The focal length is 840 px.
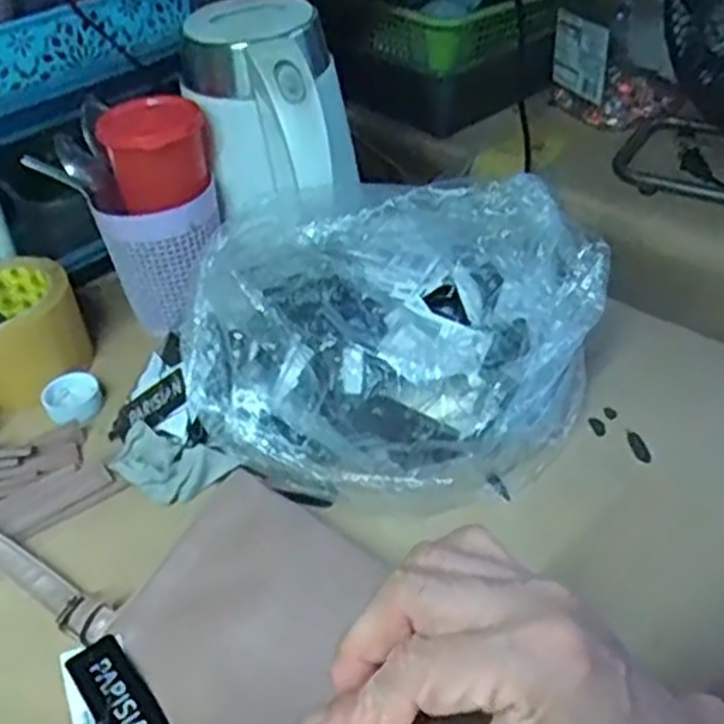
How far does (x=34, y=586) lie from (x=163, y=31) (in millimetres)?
475

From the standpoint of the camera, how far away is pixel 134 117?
2.044 ft

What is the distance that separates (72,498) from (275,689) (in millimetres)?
212

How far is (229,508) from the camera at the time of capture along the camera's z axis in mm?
516

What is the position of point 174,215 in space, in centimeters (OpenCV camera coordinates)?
(-14.3, -11.2, 64.1)

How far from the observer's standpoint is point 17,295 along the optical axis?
686 mm

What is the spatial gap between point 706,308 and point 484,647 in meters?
0.681

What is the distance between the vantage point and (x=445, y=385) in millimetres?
566

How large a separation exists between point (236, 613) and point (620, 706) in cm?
25.7

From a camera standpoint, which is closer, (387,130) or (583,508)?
(583,508)

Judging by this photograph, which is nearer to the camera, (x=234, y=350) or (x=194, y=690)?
(x=194, y=690)

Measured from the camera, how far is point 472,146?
0.961 m

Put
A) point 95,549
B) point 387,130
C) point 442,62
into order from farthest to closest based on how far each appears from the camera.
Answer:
1. point 387,130
2. point 442,62
3. point 95,549

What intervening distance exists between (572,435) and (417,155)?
54.7 centimetres

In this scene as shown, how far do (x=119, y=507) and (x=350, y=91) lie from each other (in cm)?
66.6

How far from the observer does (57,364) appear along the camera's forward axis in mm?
651

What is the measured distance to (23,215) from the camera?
2.480ft

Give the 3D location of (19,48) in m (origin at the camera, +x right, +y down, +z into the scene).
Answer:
(-0.265, -0.242, 0.647)

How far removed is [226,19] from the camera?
654 mm

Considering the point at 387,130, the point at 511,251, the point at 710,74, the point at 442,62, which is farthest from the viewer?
the point at 387,130

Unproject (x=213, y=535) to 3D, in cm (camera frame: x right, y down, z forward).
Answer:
(-8.7, 10.2, 49.6)

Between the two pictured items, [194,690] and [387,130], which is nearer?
[194,690]

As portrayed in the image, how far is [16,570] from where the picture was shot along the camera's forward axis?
51.4cm
